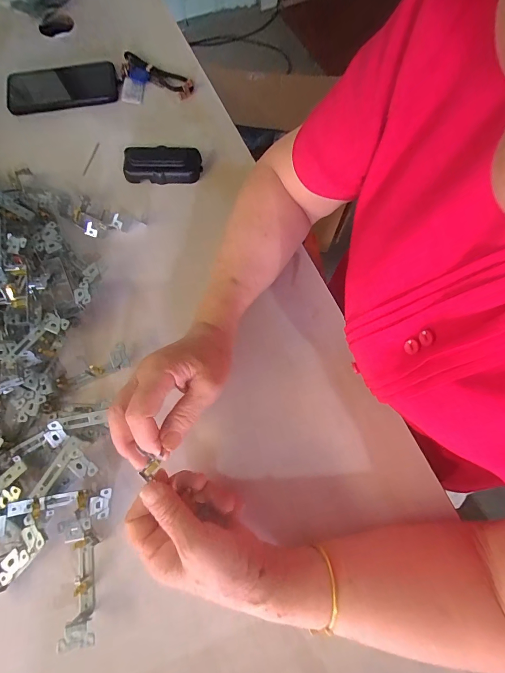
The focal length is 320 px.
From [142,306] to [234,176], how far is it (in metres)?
0.24

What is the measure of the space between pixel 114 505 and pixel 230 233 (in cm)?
31.9

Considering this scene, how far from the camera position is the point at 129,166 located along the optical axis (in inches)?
17.86

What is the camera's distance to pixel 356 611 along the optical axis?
263 mm

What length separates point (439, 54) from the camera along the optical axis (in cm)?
19.6

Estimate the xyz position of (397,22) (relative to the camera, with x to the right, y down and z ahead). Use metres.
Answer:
(0.093, -0.202, 0.209)

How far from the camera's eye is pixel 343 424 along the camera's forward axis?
36.1 centimetres

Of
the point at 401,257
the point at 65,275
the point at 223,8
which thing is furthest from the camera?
the point at 223,8

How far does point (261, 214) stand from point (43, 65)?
0.48 meters

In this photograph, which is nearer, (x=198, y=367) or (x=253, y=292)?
(x=198, y=367)

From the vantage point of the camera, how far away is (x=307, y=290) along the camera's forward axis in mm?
418

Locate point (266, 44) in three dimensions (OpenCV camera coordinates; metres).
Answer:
(0.080, -1.614, 1.789)

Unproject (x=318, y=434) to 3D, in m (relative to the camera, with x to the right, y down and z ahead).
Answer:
(0.073, 0.109, 0.361)

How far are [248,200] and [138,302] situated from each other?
0.602 feet

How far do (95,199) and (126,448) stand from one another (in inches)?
14.03

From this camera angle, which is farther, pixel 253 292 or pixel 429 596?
pixel 253 292

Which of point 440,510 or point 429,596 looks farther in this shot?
point 440,510

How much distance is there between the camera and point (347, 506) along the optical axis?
34.2cm

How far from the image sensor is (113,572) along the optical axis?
1.073 ft

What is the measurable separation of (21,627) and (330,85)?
1.67 metres

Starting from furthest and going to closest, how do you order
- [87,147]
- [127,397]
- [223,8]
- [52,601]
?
[223,8] → [87,147] → [52,601] → [127,397]

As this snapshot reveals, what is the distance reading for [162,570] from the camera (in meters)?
0.27

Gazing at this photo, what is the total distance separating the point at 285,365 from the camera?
0.39m
